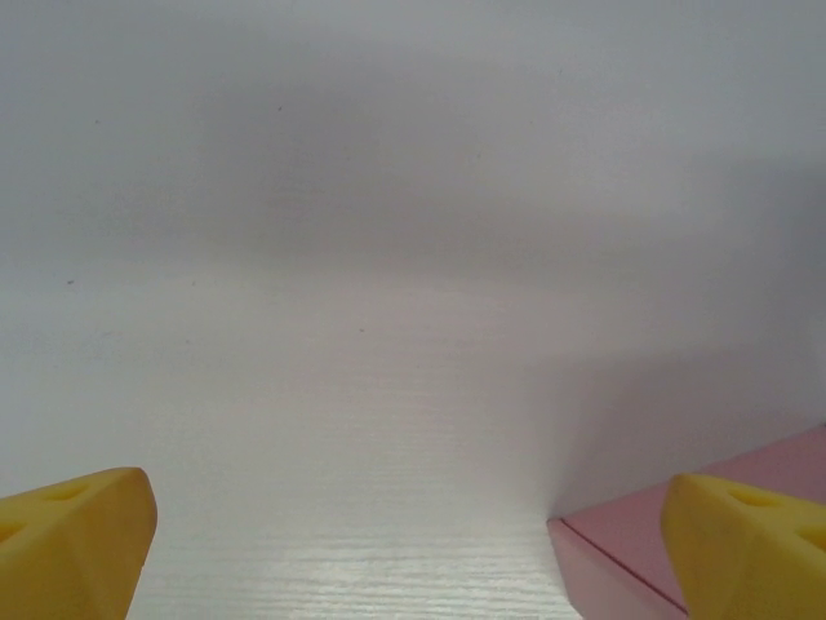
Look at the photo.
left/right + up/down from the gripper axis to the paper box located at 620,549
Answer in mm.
The gripper should go 72 mm to the right and 82 mm down.
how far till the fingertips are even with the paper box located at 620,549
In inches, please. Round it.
Roughly 2 in ahead of the tips.
